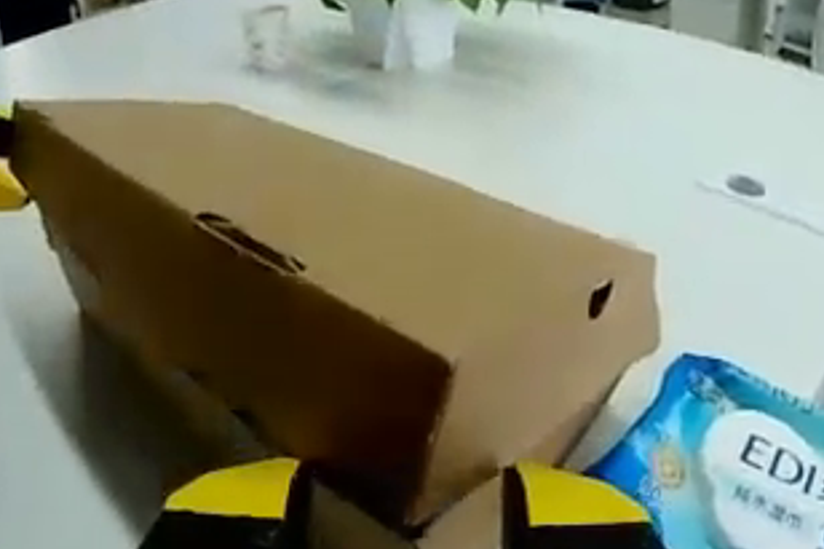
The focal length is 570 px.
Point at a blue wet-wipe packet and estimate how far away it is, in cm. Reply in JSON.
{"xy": [793, 515], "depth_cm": 15.3}
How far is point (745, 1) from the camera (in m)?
2.56
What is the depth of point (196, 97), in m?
0.68
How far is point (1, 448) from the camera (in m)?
0.23
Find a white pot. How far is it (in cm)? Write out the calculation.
Position in the image: (407, 33)
Edges: (351, 22), (458, 22)
Size in pixels = 458 - 351 = 107 px
Actual size ≈ 14.2 cm
Depth = focal length * actual size / size in pixels = 570 * 14.2 / 107 = 75.6 cm
